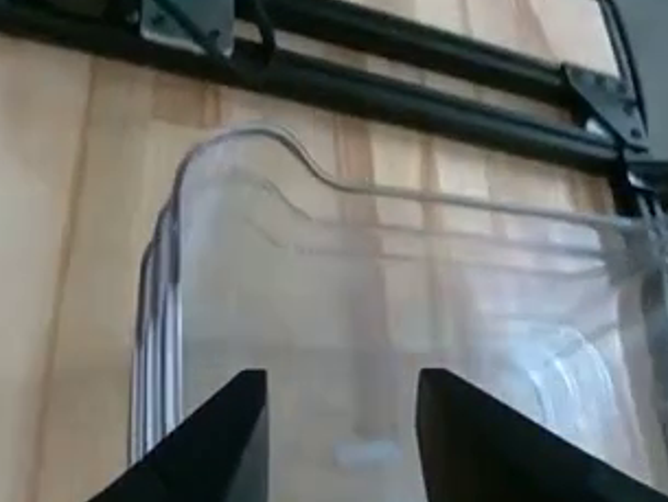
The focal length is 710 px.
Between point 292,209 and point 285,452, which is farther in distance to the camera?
point 292,209

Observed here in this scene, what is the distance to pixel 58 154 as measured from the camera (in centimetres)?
31.6

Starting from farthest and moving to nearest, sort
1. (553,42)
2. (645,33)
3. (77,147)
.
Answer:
(645,33) → (553,42) → (77,147)

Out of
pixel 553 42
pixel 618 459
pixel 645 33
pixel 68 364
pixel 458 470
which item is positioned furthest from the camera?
pixel 645 33

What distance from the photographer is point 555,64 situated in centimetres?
46.0

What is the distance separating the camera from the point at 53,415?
26.8 centimetres

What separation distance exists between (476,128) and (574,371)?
14.6 cm

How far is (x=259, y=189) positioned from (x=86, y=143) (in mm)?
84

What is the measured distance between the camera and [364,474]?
1.024ft

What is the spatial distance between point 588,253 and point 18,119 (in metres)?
0.318

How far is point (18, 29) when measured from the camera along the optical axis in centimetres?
32.7

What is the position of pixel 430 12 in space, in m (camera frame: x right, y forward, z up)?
(0.059, 0.452, 0.147)

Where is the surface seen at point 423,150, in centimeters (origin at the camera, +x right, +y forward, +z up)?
(5.0, 41.1, 5.7)

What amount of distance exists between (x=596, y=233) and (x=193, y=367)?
263 millimetres

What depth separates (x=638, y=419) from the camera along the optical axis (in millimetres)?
394

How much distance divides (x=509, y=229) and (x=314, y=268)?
0.418 feet

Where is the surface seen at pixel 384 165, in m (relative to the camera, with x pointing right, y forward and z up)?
(0.027, 0.395, 0.046)

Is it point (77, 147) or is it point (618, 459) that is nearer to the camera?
point (77, 147)

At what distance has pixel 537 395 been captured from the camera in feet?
1.217

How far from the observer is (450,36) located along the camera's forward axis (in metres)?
0.430

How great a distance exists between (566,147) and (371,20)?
0.454ft

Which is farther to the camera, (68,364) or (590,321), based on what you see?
(590,321)

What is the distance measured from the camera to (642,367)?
1.351 ft
